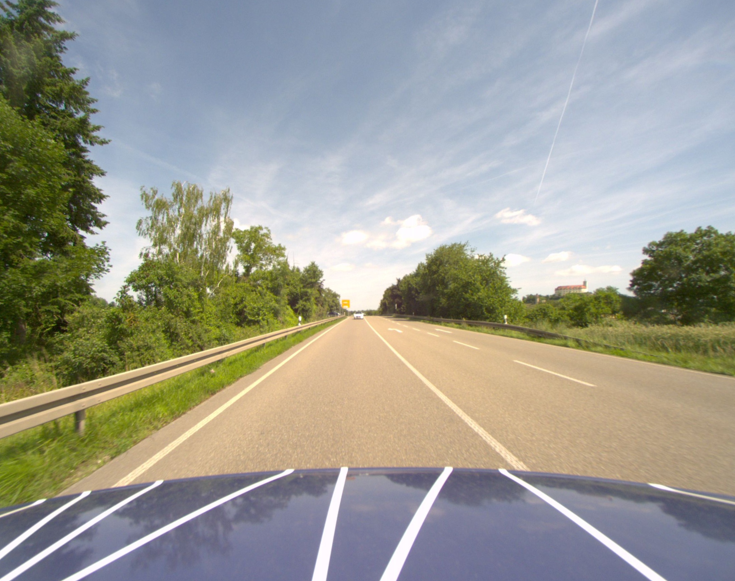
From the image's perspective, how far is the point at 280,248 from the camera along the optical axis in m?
33.0

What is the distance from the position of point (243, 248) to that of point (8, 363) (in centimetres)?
2420

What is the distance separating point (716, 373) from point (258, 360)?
1190cm

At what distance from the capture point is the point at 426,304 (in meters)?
57.2

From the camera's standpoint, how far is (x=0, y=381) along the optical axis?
9.69 meters

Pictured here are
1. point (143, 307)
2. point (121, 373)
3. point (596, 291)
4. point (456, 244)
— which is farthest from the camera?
point (456, 244)

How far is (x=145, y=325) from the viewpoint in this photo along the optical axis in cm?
1110

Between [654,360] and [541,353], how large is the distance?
2.95 metres

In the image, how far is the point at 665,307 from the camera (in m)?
31.5

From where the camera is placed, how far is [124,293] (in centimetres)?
972

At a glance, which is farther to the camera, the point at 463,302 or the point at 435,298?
the point at 435,298

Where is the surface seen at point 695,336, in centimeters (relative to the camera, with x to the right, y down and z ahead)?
(1038, 151, 1060)

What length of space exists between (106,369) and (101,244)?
5.36 m

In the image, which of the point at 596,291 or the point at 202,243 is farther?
the point at 596,291

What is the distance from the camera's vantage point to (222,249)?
2069cm

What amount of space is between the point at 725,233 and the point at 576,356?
34202 millimetres

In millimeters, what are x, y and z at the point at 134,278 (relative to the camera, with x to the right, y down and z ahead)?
(-9283, -485, 11596)

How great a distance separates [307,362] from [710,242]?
3817 centimetres

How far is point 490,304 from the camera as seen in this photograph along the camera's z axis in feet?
104

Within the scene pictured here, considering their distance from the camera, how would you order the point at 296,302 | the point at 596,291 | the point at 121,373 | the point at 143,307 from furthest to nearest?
the point at 296,302 → the point at 596,291 → the point at 143,307 → the point at 121,373

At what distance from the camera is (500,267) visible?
1419 inches

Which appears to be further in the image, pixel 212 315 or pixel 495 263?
pixel 495 263

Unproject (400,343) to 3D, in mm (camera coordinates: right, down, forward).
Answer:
(1512, 2585, 15013)
